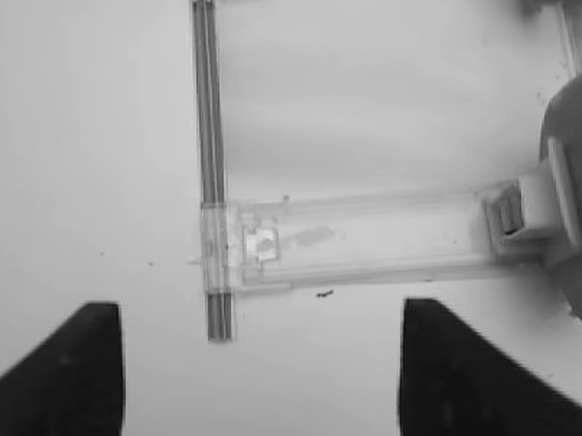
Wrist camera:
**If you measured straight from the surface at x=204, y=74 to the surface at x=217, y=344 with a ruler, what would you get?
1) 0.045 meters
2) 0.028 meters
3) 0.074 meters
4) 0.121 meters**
4) 0.121 meters

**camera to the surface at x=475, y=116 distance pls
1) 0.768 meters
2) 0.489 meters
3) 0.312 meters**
3) 0.312 meters

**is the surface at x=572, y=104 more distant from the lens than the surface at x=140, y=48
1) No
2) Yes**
1) No

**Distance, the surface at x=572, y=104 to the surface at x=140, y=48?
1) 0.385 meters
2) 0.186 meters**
2) 0.186 meters

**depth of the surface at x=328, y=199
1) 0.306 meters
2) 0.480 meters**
1) 0.306 meters

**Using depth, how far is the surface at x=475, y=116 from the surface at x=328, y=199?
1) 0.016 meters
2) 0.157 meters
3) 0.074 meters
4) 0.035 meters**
3) 0.074 meters

